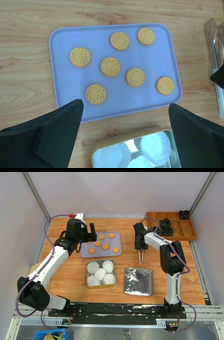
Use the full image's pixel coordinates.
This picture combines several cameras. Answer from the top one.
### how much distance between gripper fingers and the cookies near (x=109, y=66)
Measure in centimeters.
22.7

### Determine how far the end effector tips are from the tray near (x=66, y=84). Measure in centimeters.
23.7

